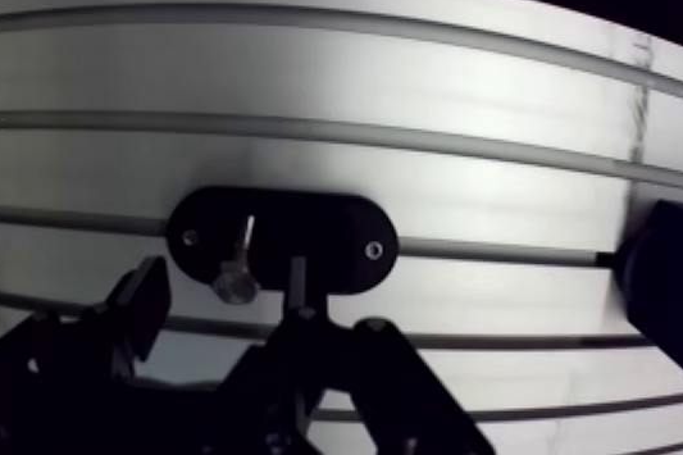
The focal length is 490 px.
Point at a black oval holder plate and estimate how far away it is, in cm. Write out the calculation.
Location: (317, 226)
Opposite edges: (166, 233), (398, 248)
Size in the image = √((398 − 166)² + (248 − 233)²) = 232 px
Real size ≈ 10.4 cm
Distance = focal length × real size ÷ size in the image = 490 × 10.4 ÷ 232 = 22.0 cm
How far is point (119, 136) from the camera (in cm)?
21.2
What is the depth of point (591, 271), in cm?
23.3
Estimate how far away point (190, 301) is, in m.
0.235
